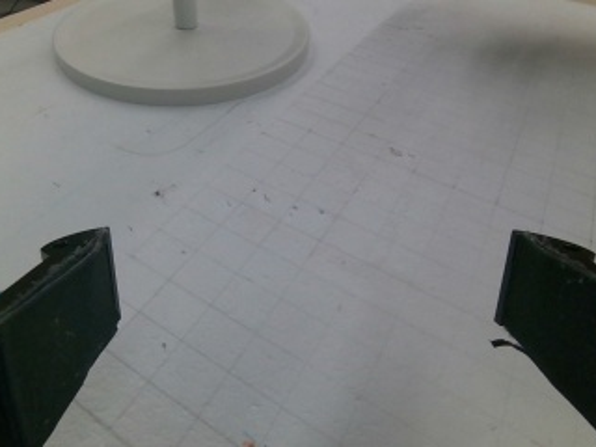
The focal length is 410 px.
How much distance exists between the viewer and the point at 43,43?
321 millimetres

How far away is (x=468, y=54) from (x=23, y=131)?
0.361 meters

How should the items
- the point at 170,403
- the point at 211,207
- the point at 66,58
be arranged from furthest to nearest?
1. the point at 66,58
2. the point at 211,207
3. the point at 170,403

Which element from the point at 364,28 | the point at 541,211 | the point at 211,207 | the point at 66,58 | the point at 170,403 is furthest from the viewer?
the point at 364,28

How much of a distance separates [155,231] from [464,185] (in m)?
0.179

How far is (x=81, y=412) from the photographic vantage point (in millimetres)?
140

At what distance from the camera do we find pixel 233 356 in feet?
0.530

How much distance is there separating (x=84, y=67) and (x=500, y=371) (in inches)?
12.24

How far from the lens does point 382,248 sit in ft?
0.683

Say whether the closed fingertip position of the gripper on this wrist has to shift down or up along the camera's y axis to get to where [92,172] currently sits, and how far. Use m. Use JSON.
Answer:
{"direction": "up", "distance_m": 0.037}

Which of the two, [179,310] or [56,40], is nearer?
[179,310]

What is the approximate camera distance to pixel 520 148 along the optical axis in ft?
0.915

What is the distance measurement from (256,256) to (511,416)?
0.122 m

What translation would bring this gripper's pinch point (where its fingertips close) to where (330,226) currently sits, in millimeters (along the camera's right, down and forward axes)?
(16, -6, 101)

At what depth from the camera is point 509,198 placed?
0.801 ft

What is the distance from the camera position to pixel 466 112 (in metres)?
0.303

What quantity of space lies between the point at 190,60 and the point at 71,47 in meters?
0.095

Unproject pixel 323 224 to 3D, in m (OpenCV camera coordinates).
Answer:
(0.013, 0.001, 0.215)

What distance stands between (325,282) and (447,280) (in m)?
0.059

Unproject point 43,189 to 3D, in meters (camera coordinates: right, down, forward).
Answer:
(-0.140, -0.019, 0.211)

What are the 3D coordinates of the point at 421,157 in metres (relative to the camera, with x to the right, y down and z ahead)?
(0.077, -0.042, 0.262)

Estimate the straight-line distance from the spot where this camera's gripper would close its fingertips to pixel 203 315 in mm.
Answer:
78

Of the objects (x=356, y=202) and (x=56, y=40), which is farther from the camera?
(x=56, y=40)

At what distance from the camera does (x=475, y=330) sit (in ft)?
0.598

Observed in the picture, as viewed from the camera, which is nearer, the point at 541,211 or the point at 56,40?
the point at 541,211

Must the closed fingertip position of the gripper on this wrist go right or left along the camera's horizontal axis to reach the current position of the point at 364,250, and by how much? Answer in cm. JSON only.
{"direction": "right", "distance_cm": 3.2}

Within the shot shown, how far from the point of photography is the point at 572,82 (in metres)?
0.350
